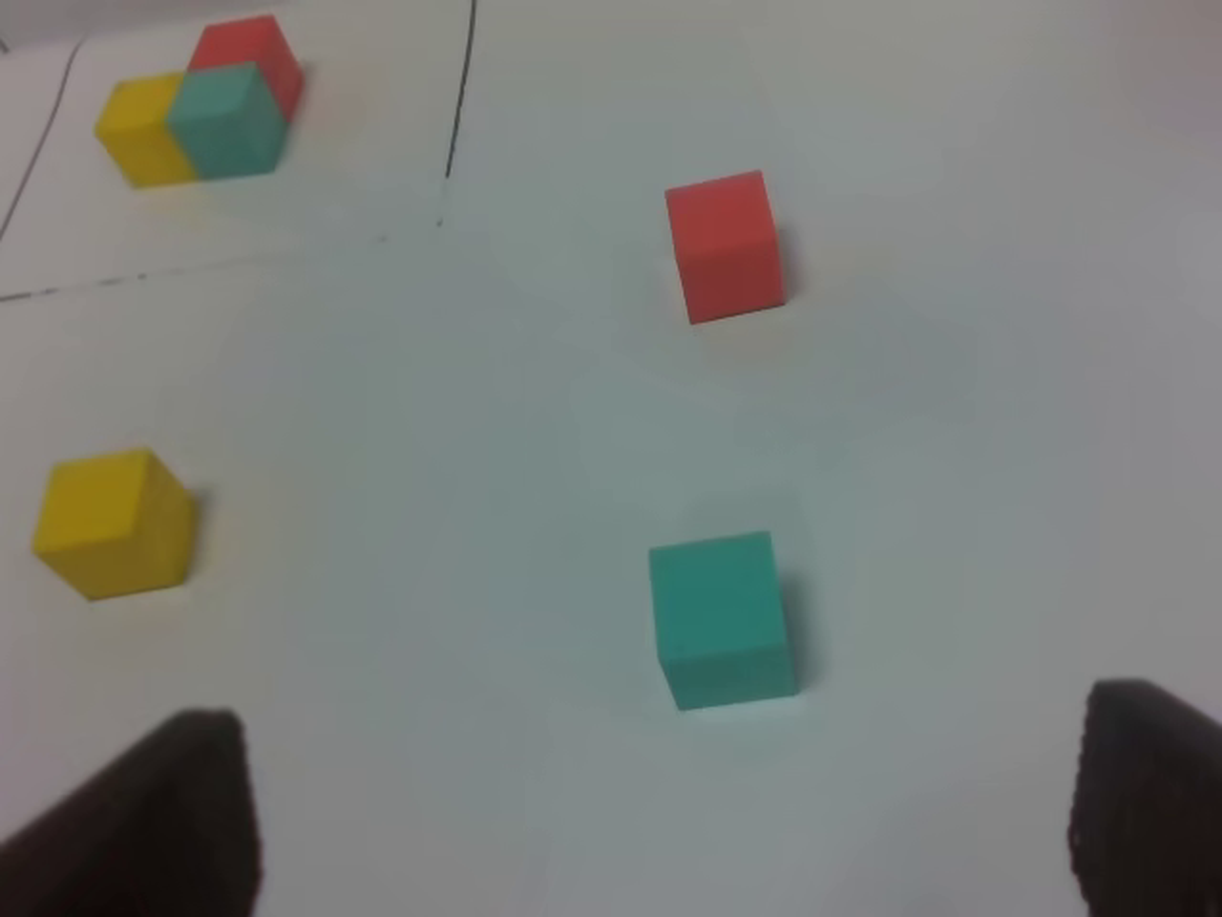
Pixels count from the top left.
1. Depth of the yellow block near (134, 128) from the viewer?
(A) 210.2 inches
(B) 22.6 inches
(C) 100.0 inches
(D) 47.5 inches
B
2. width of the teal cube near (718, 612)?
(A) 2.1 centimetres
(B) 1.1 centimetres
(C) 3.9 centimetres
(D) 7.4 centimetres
C
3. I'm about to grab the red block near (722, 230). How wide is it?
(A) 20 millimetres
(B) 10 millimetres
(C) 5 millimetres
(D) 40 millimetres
D
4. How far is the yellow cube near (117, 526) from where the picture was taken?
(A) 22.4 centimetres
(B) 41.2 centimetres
B
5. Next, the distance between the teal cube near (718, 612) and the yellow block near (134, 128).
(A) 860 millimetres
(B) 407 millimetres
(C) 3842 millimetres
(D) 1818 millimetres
B
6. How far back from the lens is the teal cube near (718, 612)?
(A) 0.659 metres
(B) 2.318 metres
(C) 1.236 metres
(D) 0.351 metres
D
